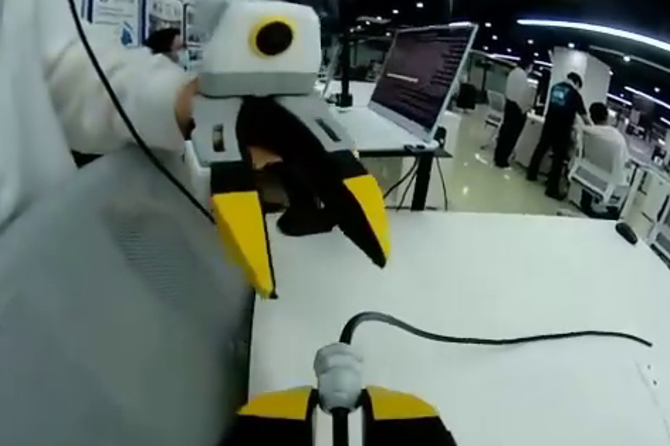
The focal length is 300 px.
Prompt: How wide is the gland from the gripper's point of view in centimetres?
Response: approx. 2.0 centimeters

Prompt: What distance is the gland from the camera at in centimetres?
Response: approx. 12.2 centimeters

